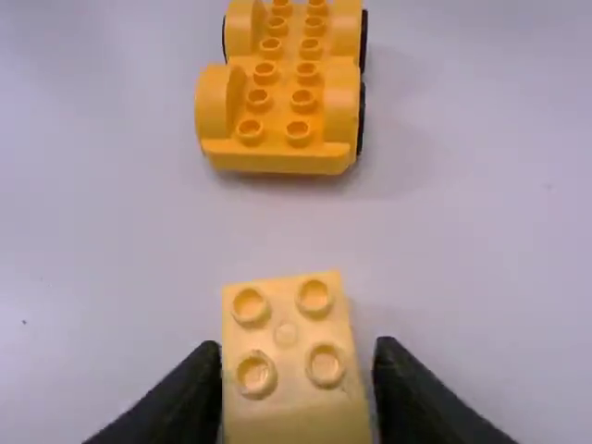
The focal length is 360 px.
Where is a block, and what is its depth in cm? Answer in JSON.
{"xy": [294, 407], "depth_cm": 7.9}
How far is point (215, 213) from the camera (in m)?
0.134
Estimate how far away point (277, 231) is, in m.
0.128
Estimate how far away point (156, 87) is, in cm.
17.7
